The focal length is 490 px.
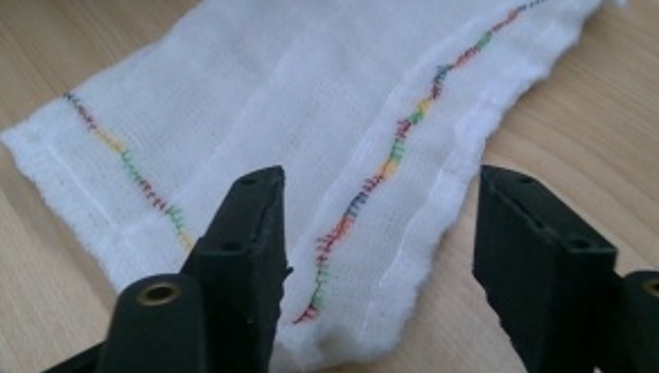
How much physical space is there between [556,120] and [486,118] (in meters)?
0.031

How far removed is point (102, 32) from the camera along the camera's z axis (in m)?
0.224

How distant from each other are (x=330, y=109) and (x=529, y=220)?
0.134 metres

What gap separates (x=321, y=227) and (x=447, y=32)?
11.6cm

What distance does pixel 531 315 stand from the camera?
0.257 ft

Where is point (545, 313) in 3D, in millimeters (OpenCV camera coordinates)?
(33, 19, 74)

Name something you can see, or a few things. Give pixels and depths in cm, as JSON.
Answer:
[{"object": "cloth", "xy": [314, 91], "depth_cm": 20.9}]

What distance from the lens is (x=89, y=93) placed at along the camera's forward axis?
0.205m

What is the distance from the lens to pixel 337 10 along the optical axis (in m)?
0.232

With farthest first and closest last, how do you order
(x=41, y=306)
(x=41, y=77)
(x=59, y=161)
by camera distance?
(x=41, y=77) → (x=59, y=161) → (x=41, y=306)

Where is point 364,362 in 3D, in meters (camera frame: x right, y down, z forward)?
(0.011, 0.055, 0.155)

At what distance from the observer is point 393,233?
0.578 feet

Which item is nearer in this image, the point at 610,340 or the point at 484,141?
the point at 610,340

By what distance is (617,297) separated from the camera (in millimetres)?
69

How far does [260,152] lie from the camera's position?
0.192 m

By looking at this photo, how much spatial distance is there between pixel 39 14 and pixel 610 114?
26.3cm

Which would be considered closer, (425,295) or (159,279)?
(159,279)

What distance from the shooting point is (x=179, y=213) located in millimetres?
178
